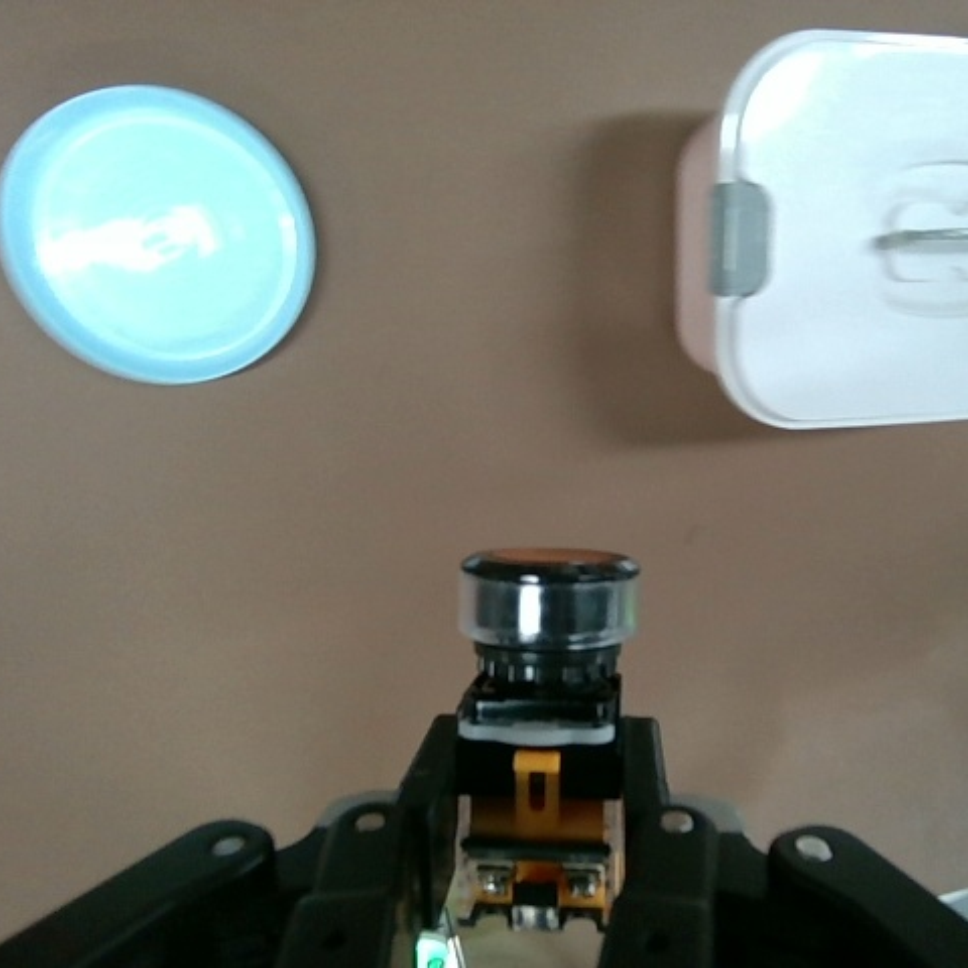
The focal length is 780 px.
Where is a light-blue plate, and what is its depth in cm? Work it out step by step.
Position in the image: (152, 222)
Edge pixels: (154, 87), (154, 382)
Apparent span = 382 − 87 = 295 px
True span ≈ 18.6 cm
Distance from the camera = focal length × true span / apparent span = 780 × 18.6 / 295 = 49.2 cm
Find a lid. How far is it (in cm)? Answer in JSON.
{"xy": [940, 210], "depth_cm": 50.0}
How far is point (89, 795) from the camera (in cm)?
60.7
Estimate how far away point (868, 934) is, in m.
0.092
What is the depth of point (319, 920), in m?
0.088
